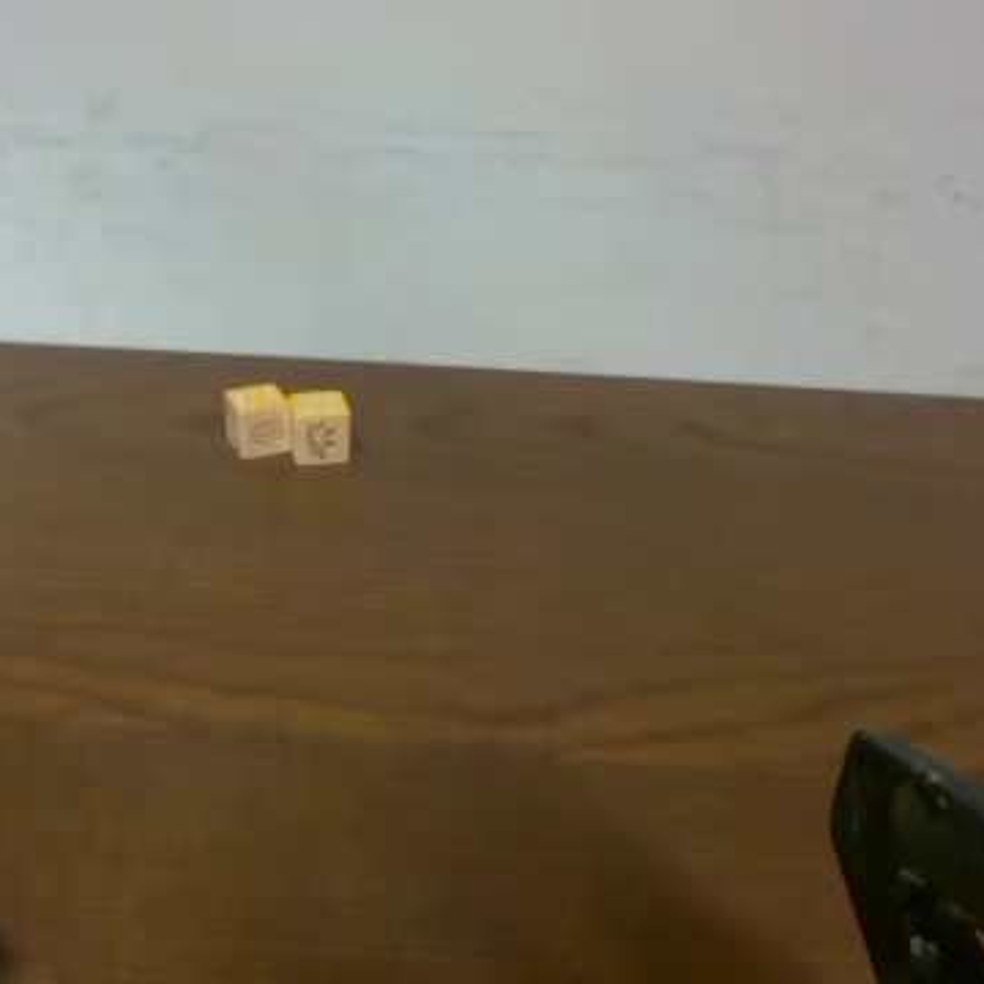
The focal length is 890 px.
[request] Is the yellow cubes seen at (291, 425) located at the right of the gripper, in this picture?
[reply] Nope.
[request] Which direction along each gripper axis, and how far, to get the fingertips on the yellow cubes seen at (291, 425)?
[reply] Left 1.9 inches, down 3.7 inches, forward 14.7 inches.
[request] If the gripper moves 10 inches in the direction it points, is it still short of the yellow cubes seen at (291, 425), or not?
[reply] Yep.
